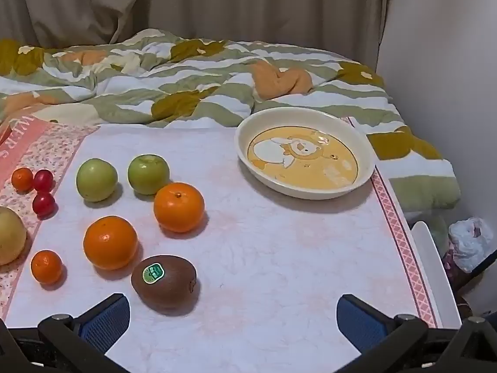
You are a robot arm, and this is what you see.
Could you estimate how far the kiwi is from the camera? 28.3 centimetres, roughly.
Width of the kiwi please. roughly 6.1 centimetres
